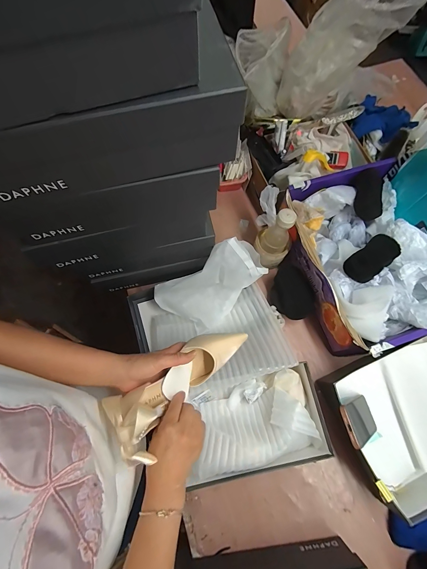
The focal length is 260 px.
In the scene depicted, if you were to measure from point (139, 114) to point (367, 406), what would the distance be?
2.232 feet

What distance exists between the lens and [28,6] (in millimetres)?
176

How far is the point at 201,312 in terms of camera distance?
634mm

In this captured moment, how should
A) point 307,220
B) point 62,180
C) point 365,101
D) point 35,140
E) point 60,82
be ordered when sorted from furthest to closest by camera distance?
1. point 365,101
2. point 307,220
3. point 62,180
4. point 35,140
5. point 60,82

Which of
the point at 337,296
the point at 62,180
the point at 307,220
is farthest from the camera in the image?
the point at 307,220

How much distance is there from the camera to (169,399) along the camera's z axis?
16.90 inches

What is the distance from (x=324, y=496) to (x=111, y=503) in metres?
0.450

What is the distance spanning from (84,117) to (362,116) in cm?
78.0

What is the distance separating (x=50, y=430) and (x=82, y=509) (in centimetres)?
8.0

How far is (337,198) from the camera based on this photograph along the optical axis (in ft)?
2.006

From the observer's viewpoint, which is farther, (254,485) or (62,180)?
(254,485)

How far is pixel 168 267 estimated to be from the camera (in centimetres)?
61.7

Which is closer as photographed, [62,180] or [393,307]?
[62,180]

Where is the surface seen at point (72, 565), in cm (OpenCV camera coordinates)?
(-11.5, 23.0, 21.3)

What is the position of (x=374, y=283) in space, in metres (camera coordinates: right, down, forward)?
(0.345, -0.002, 0.558)

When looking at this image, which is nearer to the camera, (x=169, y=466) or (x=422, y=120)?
(x=169, y=466)

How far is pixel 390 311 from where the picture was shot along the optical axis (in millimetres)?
554

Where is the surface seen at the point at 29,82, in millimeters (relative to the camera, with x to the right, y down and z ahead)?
(-143, -157, 202)

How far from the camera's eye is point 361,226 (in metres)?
0.640

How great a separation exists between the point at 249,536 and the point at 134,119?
0.725 metres

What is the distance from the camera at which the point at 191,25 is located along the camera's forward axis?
0.202 metres

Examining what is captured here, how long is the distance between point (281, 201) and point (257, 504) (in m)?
0.665

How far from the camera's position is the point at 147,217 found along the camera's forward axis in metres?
0.408
